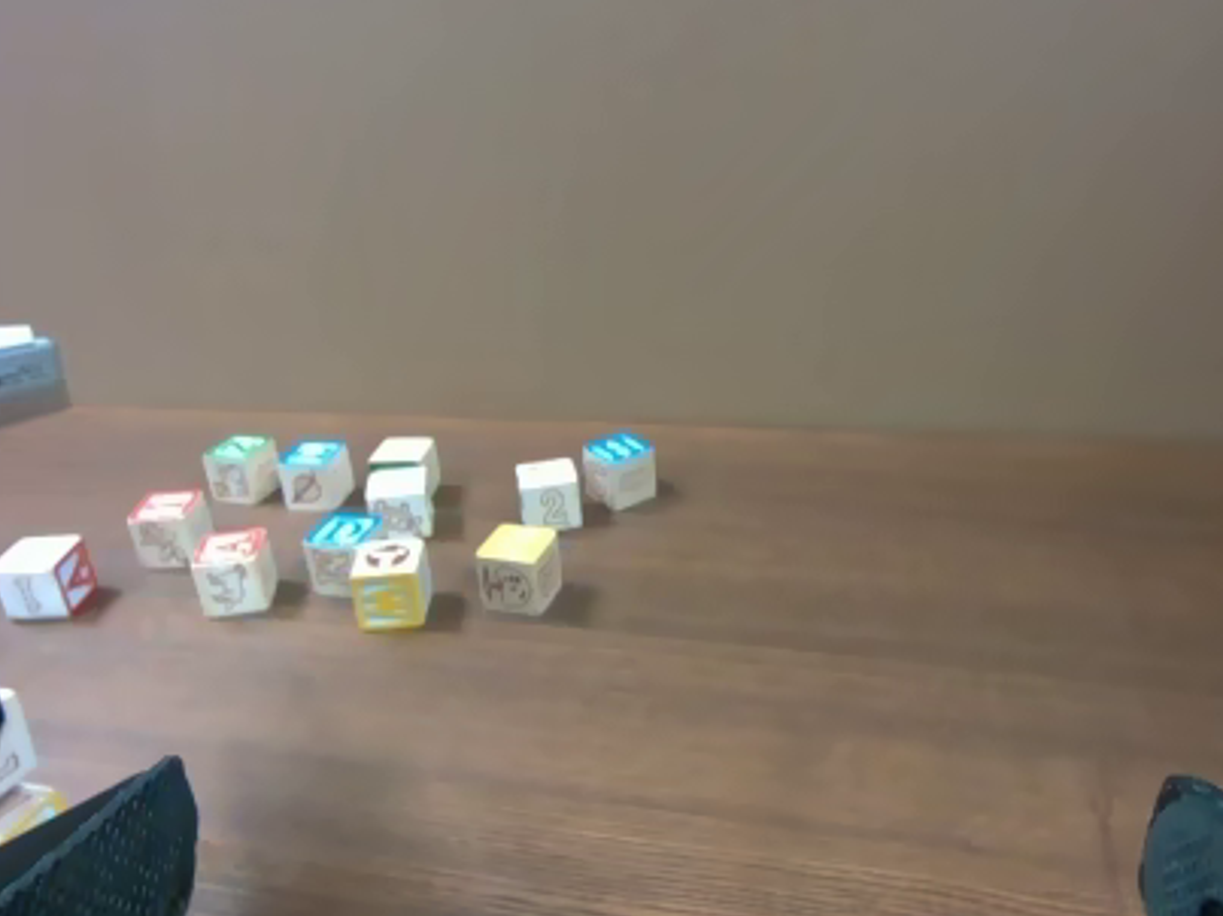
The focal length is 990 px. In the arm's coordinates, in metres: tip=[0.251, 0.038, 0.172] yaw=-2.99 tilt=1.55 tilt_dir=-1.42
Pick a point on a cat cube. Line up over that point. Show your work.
Cat cube: at (520, 574)
Going straight down, the gripper lands: below the image
Offset right in the image ≈ -0.076 m
Offset up in the image ≈ 0.310 m
Image right, in the arm's axes = (cos(yaw), sin(yaw)) = (cos(-2.99), sin(-2.99)) = (-0.989, -0.151)
Image up, in the arm's axes = (-sin(yaw), cos(yaw)) = (0.151, -0.989)
Move = offset right · image right + offset up · image up = -0.076 · (-0.989, -0.151) + 0.310 · (0.151, -0.989) = (0.122, -0.295) m
New position = tip + move = (0.251, 0.038) + (0.122, -0.295) = (0.373, -0.257) m
Length of the move = √(0.122² + (-0.295)²) = 0.319 m
Already lined up (within 0.02 m)? 0.319 ≥ 0.02, so no
